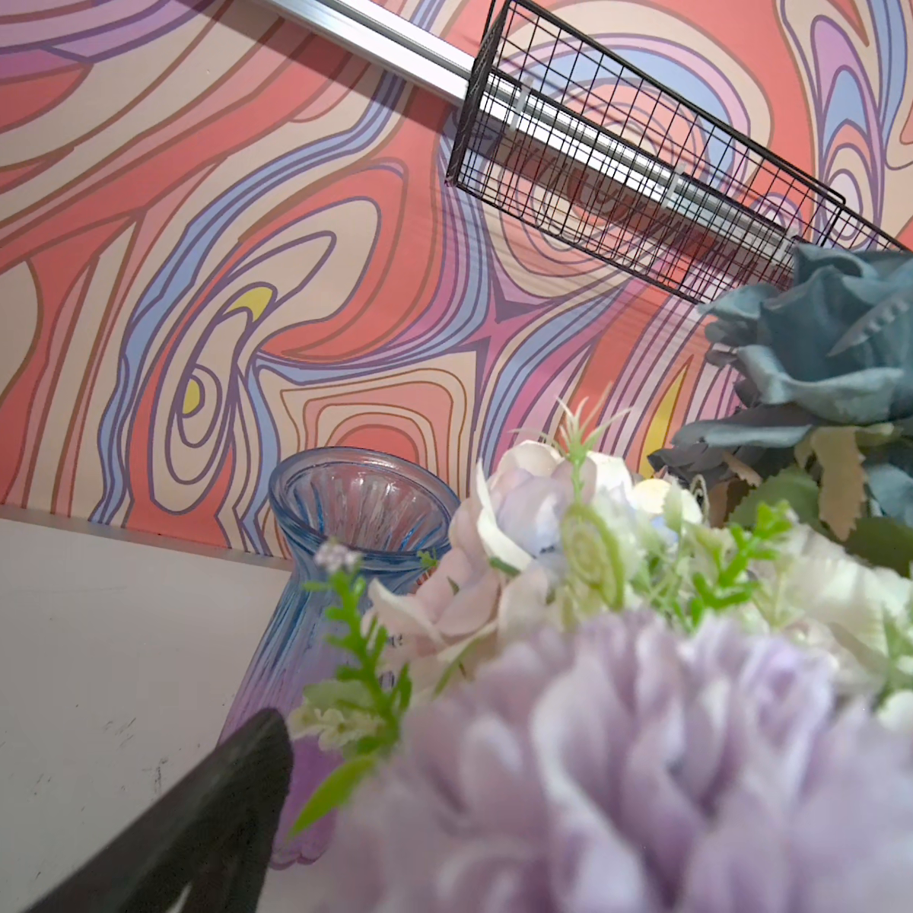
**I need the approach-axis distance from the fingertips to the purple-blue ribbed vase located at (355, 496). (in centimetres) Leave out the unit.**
19.9

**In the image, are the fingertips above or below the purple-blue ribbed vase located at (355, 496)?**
below

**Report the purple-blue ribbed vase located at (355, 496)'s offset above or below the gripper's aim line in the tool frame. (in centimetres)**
down 7.2

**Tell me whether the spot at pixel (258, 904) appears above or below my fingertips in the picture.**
below

